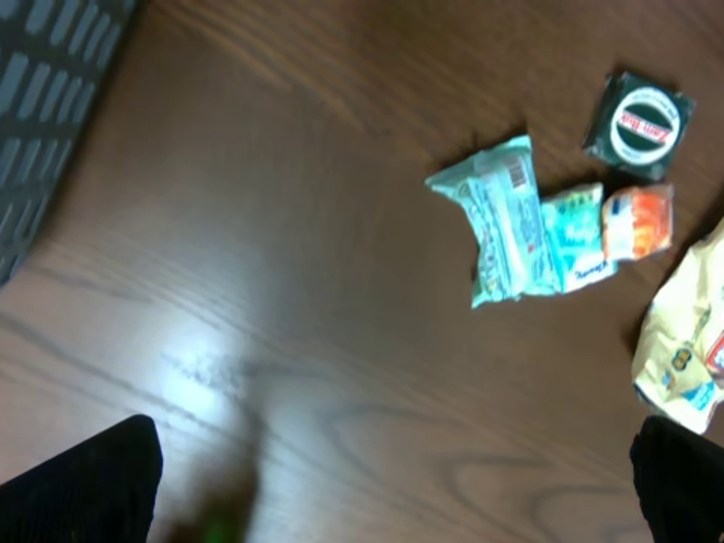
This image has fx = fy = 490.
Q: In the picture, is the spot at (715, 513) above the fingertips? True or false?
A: False
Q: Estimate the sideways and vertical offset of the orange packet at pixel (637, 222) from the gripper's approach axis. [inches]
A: 7.0 in to the right, 2.0 in down
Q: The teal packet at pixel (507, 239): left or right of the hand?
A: Right
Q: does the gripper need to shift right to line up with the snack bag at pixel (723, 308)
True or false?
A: True
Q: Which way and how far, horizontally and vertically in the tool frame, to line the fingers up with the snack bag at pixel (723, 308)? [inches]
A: 10.6 in to the right, 5.0 in down
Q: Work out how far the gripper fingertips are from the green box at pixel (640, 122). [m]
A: 0.361 m
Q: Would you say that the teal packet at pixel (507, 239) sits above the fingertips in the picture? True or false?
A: True
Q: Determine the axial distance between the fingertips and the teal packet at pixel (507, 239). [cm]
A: 26.3 cm
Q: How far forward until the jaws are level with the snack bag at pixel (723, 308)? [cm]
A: 27.1 cm
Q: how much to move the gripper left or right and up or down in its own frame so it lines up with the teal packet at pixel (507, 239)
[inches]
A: 3.3 in to the right, 2.5 in down
